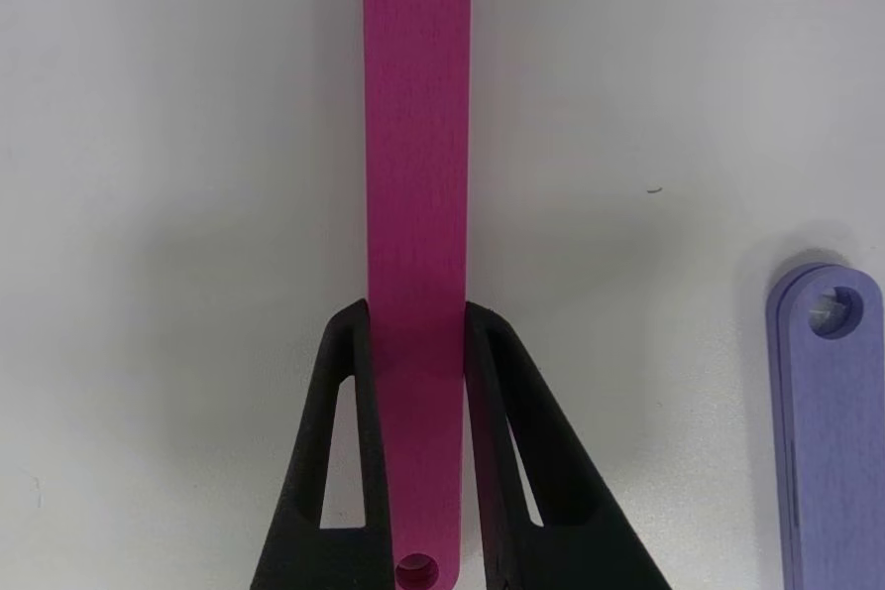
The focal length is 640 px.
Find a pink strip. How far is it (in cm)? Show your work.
Pixel: (420, 413)
Endpoints: (369, 303), (464, 303)
Apparent span = 464 - 369 = 95 px
True span ~ 1.6 cm
Depth = focal length * true span / apparent span = 640 * 1.6 / 95 = 10.8 cm
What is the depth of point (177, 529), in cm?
14.1
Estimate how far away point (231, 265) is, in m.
0.126
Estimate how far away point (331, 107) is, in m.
0.119
